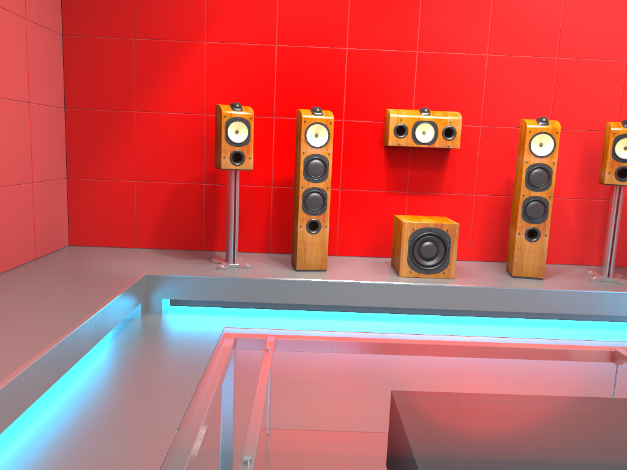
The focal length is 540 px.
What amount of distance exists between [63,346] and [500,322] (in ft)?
8.32

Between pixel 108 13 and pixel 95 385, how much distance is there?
8.77 feet

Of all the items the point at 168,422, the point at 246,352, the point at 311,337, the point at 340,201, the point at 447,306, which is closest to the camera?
the point at 246,352

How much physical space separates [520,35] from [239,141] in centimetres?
214

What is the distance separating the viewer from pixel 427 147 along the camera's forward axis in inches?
156

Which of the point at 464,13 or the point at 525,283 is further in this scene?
the point at 464,13

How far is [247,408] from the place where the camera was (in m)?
0.75

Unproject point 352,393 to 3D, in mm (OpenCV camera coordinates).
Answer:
(59, 236, 805)

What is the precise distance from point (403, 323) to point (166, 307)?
1.48 metres

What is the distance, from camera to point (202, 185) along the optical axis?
398 centimetres

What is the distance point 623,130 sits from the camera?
3424 millimetres

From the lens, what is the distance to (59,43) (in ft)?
12.4

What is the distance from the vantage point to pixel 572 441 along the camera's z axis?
0.70m

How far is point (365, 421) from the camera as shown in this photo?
0.72 metres

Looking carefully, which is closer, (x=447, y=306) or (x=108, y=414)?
(x=108, y=414)

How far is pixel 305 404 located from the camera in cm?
77

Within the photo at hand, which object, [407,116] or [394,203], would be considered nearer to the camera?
[407,116]

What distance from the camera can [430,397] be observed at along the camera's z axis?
0.80 m

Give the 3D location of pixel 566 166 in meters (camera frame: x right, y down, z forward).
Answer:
(1.86, -0.50, 3.99)

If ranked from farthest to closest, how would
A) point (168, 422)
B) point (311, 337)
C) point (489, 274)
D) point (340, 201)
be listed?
point (340, 201), point (489, 274), point (168, 422), point (311, 337)

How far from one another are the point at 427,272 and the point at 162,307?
1670 millimetres

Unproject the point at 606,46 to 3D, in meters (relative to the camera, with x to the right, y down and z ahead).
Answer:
(2.08, -1.34, 3.86)

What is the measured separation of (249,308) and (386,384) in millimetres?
2739
